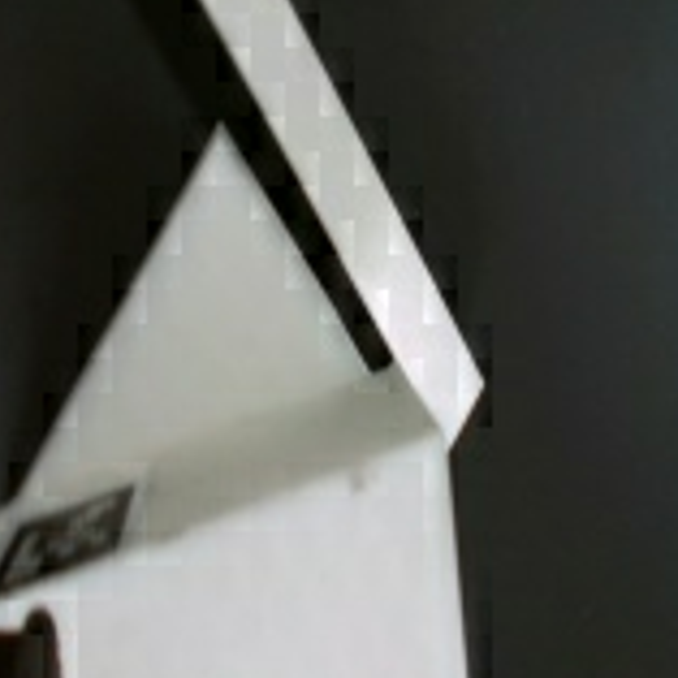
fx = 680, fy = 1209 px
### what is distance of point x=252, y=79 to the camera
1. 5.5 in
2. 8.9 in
2.

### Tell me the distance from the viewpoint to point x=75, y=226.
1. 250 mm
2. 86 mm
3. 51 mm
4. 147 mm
1.

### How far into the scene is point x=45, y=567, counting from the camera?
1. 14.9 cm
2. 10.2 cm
2.

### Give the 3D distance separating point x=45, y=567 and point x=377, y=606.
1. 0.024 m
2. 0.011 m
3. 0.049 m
3.

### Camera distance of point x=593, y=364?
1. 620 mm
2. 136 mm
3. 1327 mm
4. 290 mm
4.

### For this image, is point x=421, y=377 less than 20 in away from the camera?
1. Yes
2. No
1.

